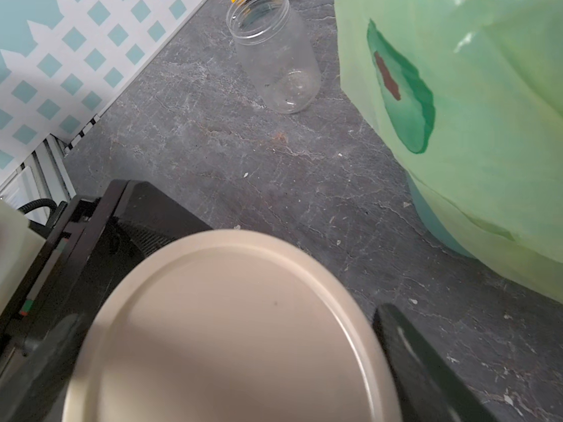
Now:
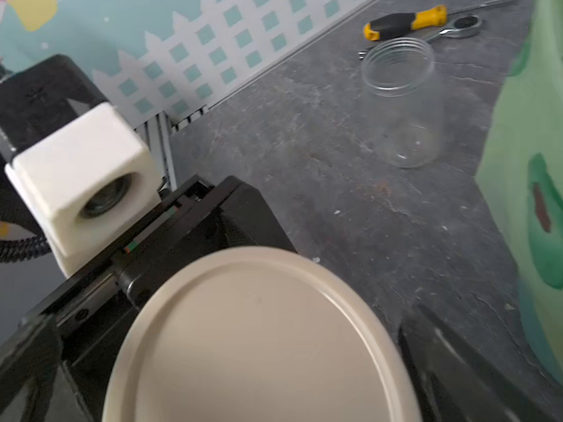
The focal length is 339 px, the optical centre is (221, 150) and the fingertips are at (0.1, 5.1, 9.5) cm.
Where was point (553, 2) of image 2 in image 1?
out of view
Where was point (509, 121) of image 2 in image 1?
[345, 7]
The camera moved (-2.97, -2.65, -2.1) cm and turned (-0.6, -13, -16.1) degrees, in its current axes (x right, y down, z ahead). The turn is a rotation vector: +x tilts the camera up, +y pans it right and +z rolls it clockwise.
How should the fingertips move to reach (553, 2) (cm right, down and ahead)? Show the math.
Match in image 1: out of view, so can't triangulate
Depth: about 12.5 cm
Right of the camera: about 12.3 cm
Down from the camera: about -5.1 cm
From the fingertips = (right, down, depth) - fingertips = (12.3, -5.1, 12.5) - (0.1, 5.1, 9.5) = (12.2, -10.2, 3.0) cm
Between the fingers? no
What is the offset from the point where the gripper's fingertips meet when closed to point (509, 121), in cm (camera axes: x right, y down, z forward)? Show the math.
Match in image 1: (345, 7)
Lens distortion: small, but non-square pixels can throw off triangulation
Depth: about 15.7 cm
Right of the camera: about 13.4 cm
Down from the camera: about -1.2 cm
From the fingertips = (right, down, depth) - fingertips = (13.4, -1.2, 15.7) - (0.1, 5.1, 9.5) = (13.3, -6.3, 6.2) cm
Between the fingers? no
